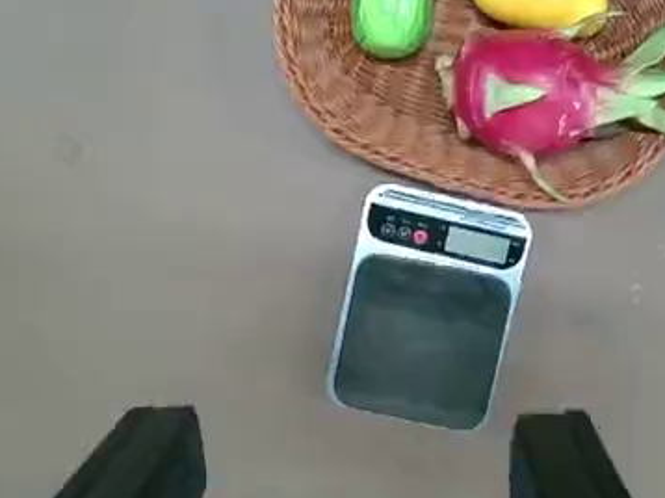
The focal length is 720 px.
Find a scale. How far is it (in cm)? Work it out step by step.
Pixel: (431, 294)
Edge pixels: (345, 290), (509, 324)
Apparent size = √((509 - 345)² + (324 - 290)²) = 167 px
Real size ≈ 14.6 cm
Distance from the camera = focal length × real size / apparent size = 720 × 14.6 / 167 = 62.9 cm
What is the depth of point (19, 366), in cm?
66.6
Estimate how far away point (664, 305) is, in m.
0.650
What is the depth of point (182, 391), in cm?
66.5
